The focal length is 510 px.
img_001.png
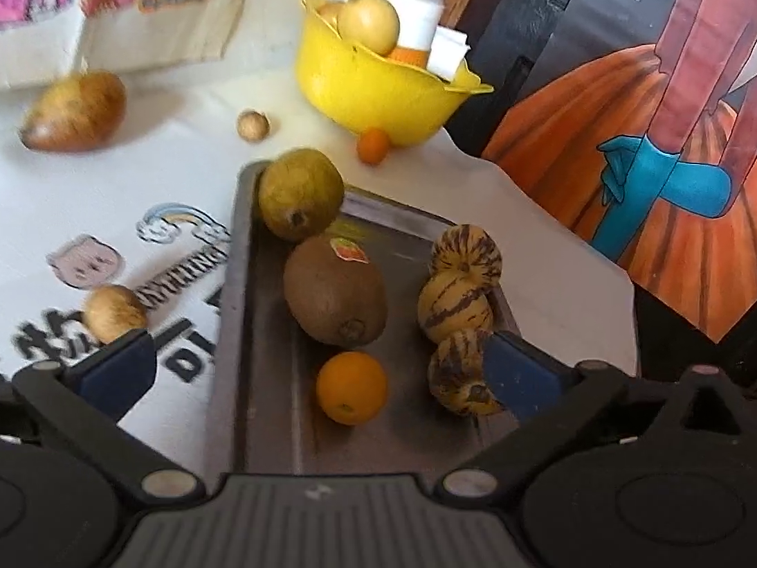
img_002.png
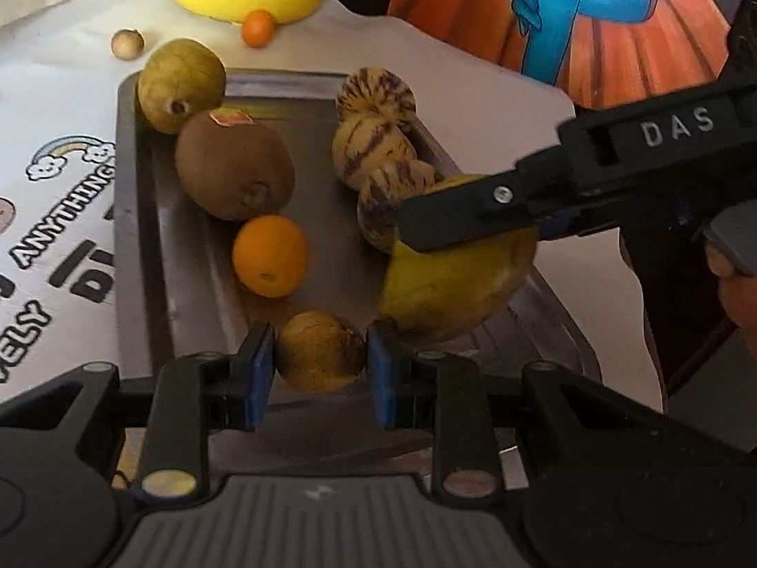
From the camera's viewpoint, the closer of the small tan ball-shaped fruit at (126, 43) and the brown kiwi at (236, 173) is the brown kiwi.
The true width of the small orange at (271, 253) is 3 cm.
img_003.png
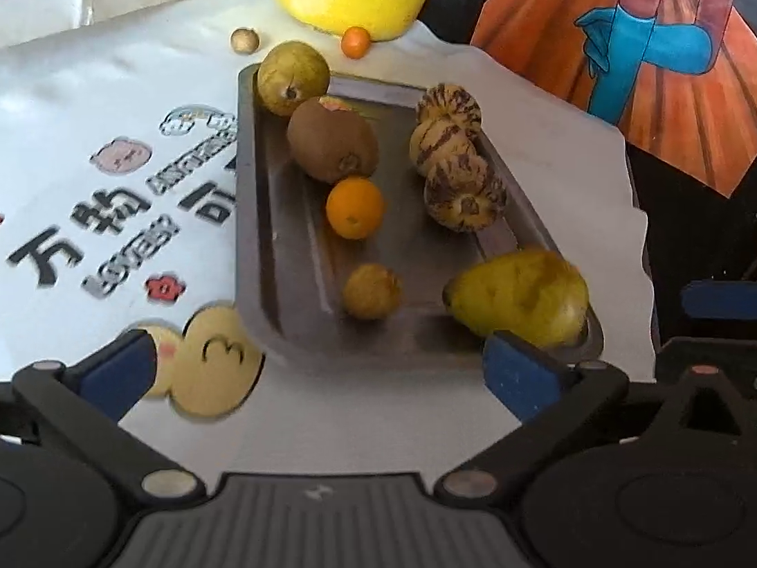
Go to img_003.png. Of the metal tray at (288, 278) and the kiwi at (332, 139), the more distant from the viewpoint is the kiwi.
